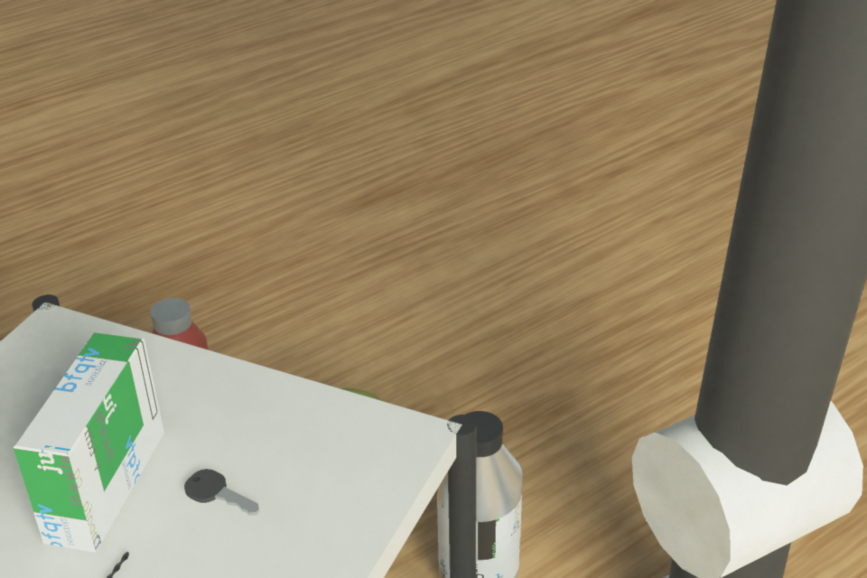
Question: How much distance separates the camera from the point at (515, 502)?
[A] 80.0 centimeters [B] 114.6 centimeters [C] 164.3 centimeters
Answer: A

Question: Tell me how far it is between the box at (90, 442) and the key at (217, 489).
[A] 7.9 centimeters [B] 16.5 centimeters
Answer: A

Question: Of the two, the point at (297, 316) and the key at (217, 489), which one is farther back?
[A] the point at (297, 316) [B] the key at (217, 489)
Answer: A

